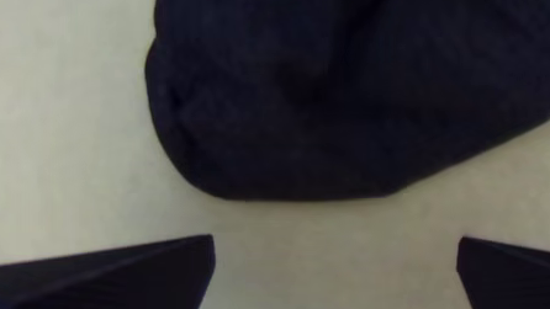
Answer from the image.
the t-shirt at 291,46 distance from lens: 125 millimetres
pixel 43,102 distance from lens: 165 millimetres
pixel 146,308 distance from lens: 79 millimetres
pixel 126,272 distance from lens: 72 millimetres
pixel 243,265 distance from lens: 150 millimetres
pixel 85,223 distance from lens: 157 millimetres
